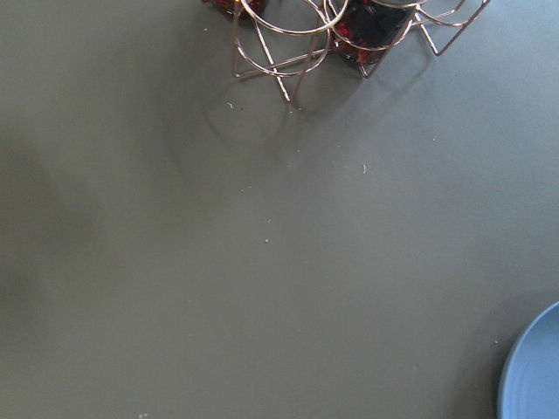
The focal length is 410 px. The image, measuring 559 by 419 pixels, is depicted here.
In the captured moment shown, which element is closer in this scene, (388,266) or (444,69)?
(388,266)

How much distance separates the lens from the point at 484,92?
17.45 inches

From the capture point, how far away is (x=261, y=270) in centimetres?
37.0

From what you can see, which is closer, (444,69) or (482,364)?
(482,364)

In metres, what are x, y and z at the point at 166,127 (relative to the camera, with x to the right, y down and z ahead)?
(-0.108, -0.080, 0.386)

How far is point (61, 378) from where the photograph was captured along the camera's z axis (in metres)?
0.329

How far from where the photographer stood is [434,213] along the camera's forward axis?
1.329 ft

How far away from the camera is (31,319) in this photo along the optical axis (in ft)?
1.100

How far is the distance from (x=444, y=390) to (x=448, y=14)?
0.398 meters

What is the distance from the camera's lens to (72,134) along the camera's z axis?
0.372m

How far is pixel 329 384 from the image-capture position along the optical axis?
35.7cm

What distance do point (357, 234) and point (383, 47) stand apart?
17.7 centimetres

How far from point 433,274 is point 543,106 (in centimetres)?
23.6

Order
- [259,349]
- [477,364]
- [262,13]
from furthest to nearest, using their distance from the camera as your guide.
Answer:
[262,13] → [477,364] → [259,349]

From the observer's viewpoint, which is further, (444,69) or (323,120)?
(444,69)

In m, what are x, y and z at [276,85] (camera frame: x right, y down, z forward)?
(-0.004, -0.127, 0.411)

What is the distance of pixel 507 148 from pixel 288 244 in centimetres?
25.9

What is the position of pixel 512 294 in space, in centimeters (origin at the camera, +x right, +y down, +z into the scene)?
(22.8, 8.1, 39.8)

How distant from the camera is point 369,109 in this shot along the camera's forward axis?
0.420 m

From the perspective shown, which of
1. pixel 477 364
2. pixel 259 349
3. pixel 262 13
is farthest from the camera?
pixel 262 13

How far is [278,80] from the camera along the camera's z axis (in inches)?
16.21

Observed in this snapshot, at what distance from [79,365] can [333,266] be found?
232 mm

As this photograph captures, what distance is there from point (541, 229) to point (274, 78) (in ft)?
1.035
